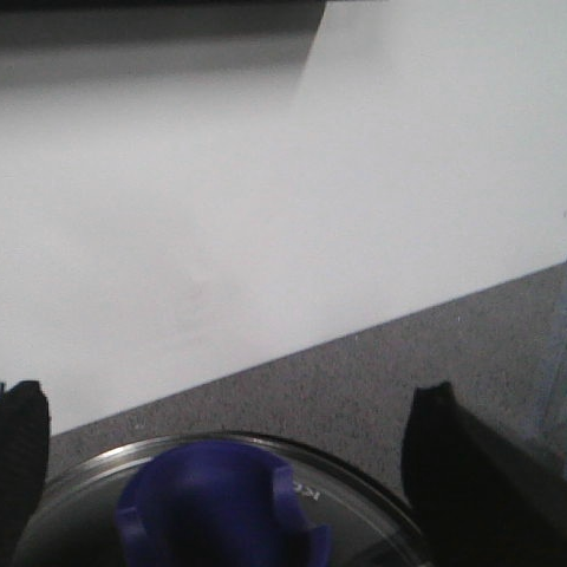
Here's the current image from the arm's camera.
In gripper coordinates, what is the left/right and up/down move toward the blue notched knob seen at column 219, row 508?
0.003 m to the left and 0.061 m down

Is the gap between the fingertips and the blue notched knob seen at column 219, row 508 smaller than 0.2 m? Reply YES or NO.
YES

